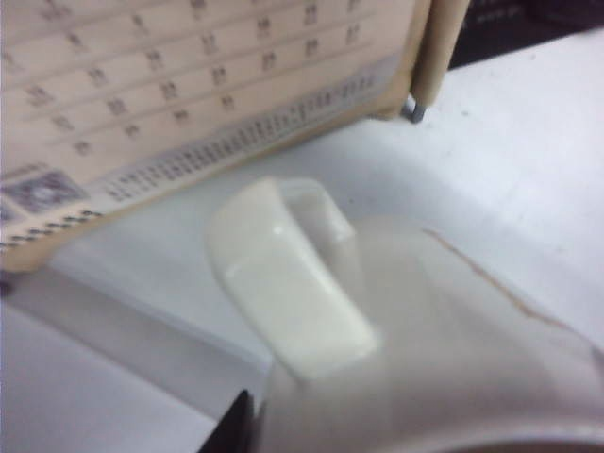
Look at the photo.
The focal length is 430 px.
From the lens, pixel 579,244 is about 20.3 cm away.
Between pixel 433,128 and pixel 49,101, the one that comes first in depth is pixel 49,101.
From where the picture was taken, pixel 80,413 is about 17.3 cm away.
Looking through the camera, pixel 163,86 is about 11.4 cm away.
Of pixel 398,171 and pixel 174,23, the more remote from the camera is pixel 398,171.
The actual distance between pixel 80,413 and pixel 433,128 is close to 19.3 cm.
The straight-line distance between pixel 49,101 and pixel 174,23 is 3.6 cm.
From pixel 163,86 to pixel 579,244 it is 19.4 cm.
